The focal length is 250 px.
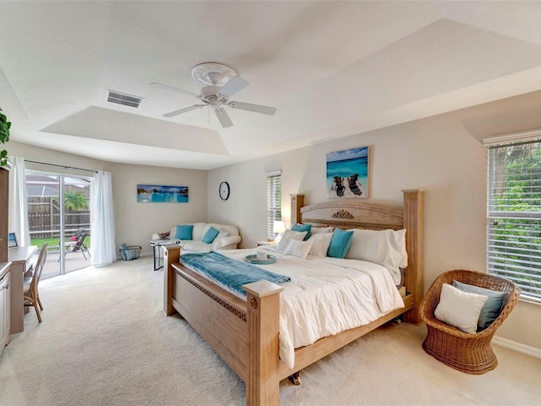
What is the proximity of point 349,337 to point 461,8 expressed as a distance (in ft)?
8.75

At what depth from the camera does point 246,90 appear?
3.01m

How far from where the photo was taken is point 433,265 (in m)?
3.09

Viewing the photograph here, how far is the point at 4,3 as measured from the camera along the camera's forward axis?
1.62m

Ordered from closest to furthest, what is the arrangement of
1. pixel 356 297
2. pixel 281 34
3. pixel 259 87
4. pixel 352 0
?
pixel 352 0 < pixel 281 34 < pixel 356 297 < pixel 259 87

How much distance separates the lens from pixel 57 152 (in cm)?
485

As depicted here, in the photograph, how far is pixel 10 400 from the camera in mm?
1850

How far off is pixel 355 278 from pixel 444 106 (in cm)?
212

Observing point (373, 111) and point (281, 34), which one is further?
point (373, 111)

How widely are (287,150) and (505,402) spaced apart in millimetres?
4161

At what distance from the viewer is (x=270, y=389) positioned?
1.77 metres

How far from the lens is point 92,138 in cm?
386

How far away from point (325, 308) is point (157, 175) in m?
6.15

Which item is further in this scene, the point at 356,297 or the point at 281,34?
the point at 356,297

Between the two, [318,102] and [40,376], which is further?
[318,102]

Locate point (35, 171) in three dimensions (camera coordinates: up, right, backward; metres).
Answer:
(0.59, -4.31, -4.55)

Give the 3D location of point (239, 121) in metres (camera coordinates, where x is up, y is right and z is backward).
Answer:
(1.34, -0.52, -4.17)

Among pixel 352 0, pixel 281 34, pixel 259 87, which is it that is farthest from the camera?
pixel 259 87

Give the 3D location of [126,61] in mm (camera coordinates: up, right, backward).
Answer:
(1357, -1387, -2401)

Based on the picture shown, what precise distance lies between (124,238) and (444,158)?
6.89 m

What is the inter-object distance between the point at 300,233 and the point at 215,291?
181 cm

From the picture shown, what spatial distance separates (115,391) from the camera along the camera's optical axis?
1.98 meters

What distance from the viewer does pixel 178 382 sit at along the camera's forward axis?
2082 millimetres
